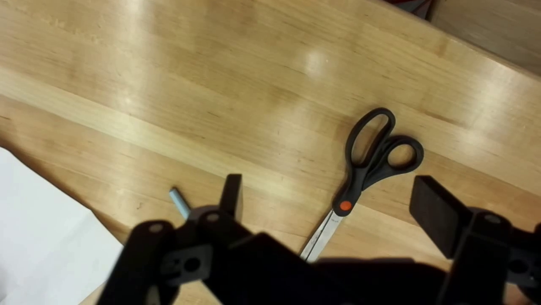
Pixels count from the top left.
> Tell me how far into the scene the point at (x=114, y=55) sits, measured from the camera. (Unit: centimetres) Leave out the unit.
28.0
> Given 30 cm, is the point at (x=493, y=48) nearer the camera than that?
No.
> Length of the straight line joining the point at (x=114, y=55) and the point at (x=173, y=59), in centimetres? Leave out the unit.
5.3
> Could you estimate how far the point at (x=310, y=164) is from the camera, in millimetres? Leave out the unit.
310
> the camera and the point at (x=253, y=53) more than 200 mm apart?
Yes.
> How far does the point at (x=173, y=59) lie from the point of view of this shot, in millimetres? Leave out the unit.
280
